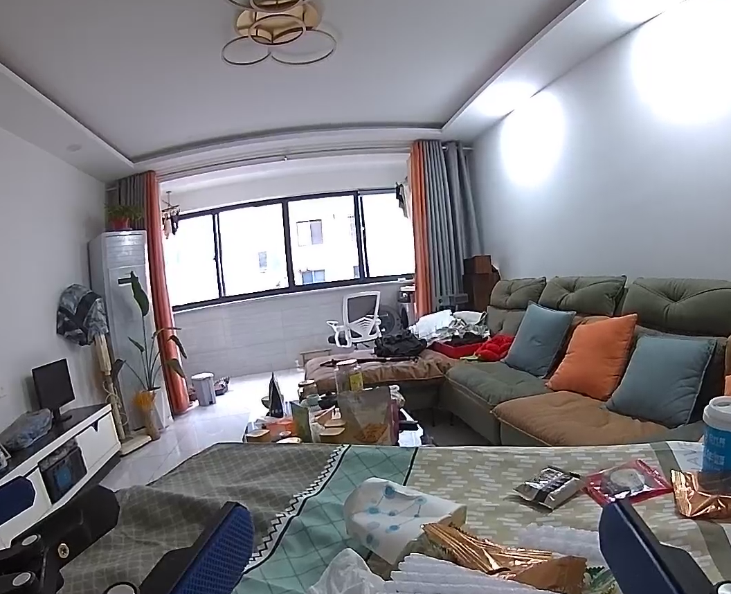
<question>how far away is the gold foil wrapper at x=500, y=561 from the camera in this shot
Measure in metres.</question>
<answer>Around 0.192 metres.</answer>
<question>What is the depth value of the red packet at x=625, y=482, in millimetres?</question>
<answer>Around 319 millimetres.</answer>
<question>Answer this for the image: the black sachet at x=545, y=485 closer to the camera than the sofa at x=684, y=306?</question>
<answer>Yes.</answer>
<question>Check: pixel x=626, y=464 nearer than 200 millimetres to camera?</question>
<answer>No.</answer>
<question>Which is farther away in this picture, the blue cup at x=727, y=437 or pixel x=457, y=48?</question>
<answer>Pixel x=457, y=48.</answer>
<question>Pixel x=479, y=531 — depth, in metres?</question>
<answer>Around 0.300 metres.</answer>
